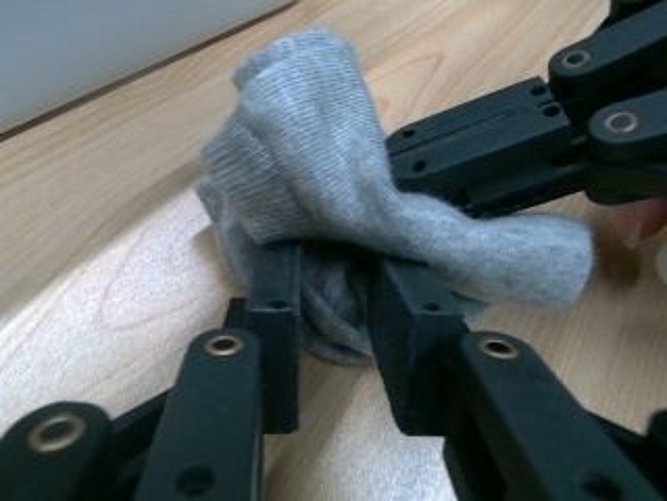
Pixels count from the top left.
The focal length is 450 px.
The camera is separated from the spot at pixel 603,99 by 102 mm.
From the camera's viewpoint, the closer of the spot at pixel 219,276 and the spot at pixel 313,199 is the spot at pixel 313,199.
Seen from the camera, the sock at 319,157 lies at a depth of 77 mm.
